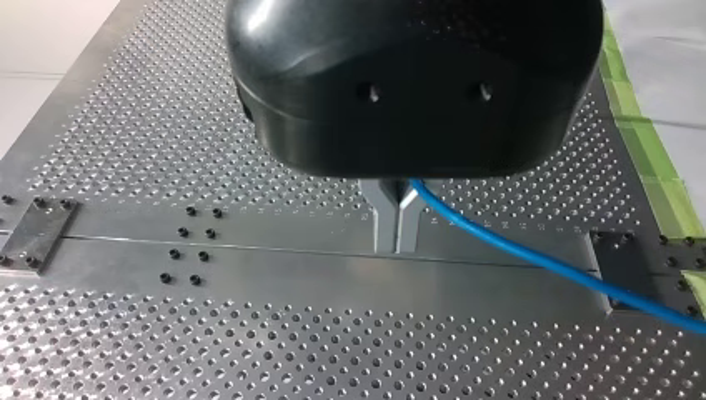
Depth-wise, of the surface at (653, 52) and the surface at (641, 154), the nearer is the surface at (641, 154).
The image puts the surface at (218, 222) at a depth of 22.3 inches.
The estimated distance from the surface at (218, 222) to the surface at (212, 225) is 0.3 inches.
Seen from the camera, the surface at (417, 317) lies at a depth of 19.5 inches.
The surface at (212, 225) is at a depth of 22.2 inches.
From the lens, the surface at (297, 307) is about 19.6 inches away.
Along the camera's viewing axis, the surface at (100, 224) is 22.1 inches out.
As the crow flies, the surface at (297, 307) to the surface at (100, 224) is 9.7 inches.
